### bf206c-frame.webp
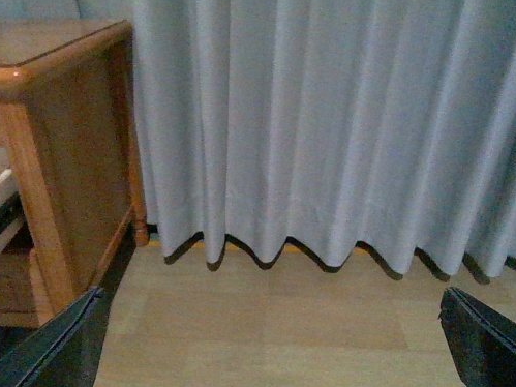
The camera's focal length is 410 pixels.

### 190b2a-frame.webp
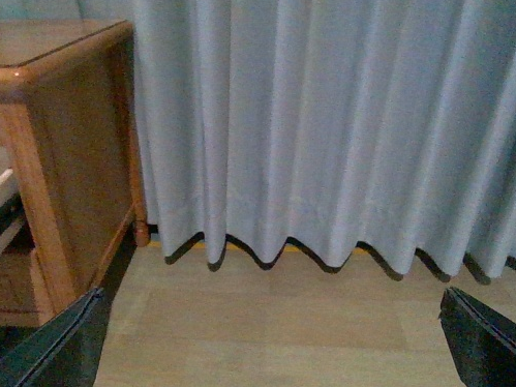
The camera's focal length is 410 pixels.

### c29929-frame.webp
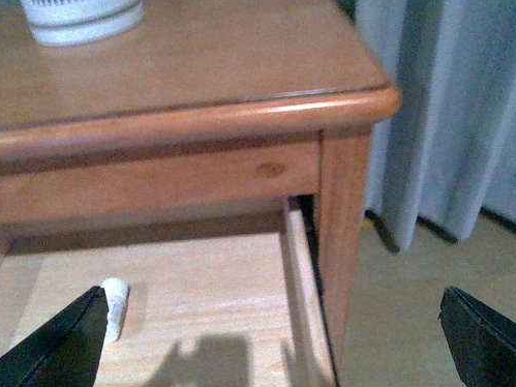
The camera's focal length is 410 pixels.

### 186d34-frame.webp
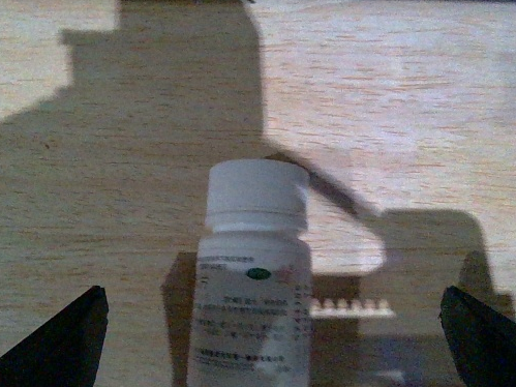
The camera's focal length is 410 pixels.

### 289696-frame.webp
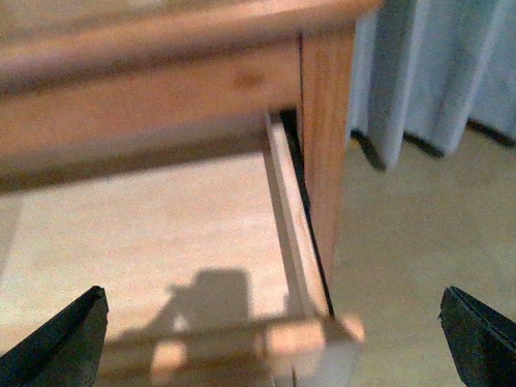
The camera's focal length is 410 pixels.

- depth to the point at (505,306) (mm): 663
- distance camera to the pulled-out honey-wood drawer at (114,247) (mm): 400
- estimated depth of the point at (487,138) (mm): 900
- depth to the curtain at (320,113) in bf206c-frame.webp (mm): 787
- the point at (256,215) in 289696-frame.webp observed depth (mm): 402
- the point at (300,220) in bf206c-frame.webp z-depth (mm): 921
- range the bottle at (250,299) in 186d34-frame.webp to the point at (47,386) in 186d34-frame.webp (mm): 44
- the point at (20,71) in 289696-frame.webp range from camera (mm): 277
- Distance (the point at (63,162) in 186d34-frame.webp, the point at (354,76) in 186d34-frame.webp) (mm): 98
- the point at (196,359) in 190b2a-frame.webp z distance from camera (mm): 725
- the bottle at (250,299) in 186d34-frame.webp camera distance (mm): 93
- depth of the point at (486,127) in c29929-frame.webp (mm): 709
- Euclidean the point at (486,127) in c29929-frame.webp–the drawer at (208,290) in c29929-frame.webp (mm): 561
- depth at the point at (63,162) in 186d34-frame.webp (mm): 131
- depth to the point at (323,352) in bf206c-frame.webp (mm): 750
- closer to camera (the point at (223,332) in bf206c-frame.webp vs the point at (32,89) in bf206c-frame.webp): point at (32,89) in bf206c-frame.webp
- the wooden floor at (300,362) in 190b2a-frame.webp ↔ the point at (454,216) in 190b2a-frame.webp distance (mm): 414
